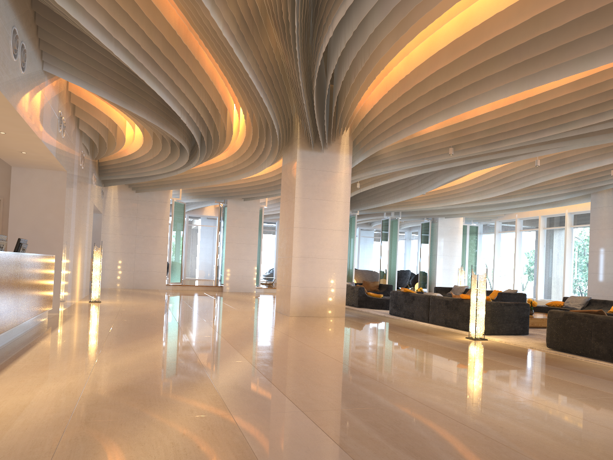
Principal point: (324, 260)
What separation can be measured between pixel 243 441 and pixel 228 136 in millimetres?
10970

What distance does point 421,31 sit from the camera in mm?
6877

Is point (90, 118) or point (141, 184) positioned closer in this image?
point (90, 118)

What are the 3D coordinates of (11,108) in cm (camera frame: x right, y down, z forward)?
(-340, -165, 576)

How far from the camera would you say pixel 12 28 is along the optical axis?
548 centimetres

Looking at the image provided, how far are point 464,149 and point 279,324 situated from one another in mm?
5263

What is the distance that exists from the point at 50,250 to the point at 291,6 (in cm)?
662

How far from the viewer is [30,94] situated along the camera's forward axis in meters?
6.49

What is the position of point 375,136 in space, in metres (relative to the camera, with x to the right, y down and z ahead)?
(1.00, -2.44, 10.45)

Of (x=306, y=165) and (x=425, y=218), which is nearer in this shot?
(x=306, y=165)

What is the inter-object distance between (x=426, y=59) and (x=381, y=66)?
768 mm

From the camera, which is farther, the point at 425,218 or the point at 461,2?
the point at 425,218

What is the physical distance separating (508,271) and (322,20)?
1883 cm

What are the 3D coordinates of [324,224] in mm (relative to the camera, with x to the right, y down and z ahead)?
(-3, -767, 11388)

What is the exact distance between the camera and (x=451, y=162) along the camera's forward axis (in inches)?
479

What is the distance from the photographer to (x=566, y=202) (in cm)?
1742

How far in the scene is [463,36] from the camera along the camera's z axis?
679cm

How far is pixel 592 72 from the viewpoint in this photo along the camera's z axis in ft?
24.4

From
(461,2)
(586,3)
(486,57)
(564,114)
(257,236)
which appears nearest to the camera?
(586,3)

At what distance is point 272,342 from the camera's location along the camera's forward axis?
280 inches

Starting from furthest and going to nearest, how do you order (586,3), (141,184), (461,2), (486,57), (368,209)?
(368,209)
(141,184)
(486,57)
(461,2)
(586,3)

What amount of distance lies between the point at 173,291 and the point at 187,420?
618 inches

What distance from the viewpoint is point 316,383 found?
4728 millimetres
